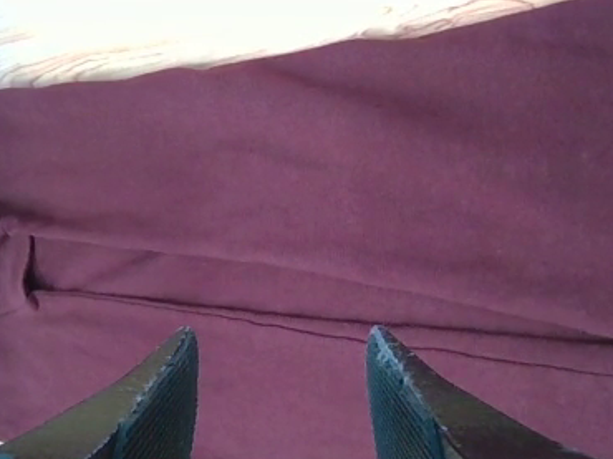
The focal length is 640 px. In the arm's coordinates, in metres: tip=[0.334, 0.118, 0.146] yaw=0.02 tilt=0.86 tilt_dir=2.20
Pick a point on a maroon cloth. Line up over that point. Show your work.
Maroon cloth: at (502, 191)
Where the gripper would land: (463, 254)
Gap right in the image ≈ 0.014 m
Gap up in the image ≈ 0.026 m
Image right, in the arm's axes = (cos(yaw), sin(yaw)) = (cos(0.02), sin(0.02)) = (1.000, 0.020)
Image up, in the arm's axes = (-sin(yaw), cos(yaw)) = (-0.020, 1.000)
Move = gap right × image right + gap up × image up = 0.014 × (1.000, 0.020) + 0.026 × (-0.020, 1.000) = (0.013, 0.026) m
Target = tip + move = (0.334, 0.118) + (0.013, 0.026) = (0.347, 0.144) m
Distance to move = √(0.013² + 0.026²) = 0.029 m
Lined up to begin with (within 0.02 m)? 0.029 ≥ 0.02, so no
